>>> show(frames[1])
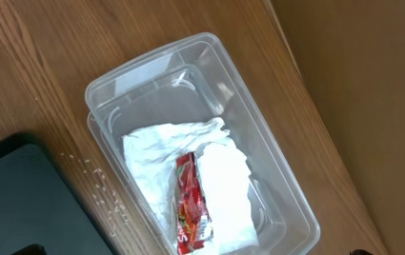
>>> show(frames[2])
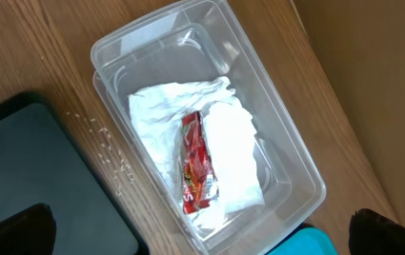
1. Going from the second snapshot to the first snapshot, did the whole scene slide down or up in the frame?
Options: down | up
down
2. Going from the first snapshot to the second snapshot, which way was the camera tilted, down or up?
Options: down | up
down
